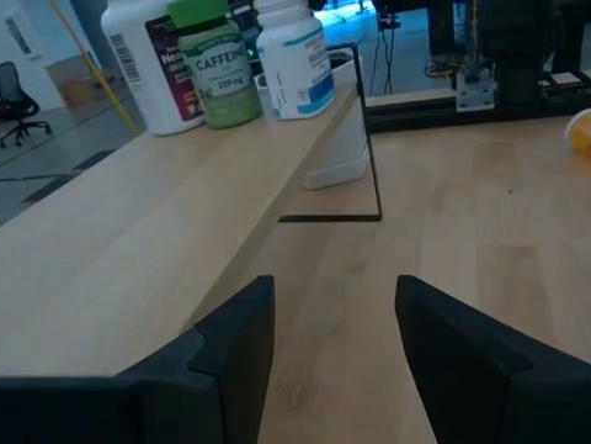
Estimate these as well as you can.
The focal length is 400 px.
Is the distance from the camera to the spot at (378, 337) greater than the distance to the spot at (395, 98)?
=> No
Depth estimate for the spot at (84, 358), please. Give it in centimeters. Roughly is fine.
=> Approx. 14 centimetres
Depth of the spot at (191, 265) from the viewer? Give it in centimeters. Roughly is fine.
=> Approx. 17 centimetres
How far does the camera sit from the spot at (25, 32)? Give it in centimeters. Roughly is fine.
=> Approx. 465 centimetres
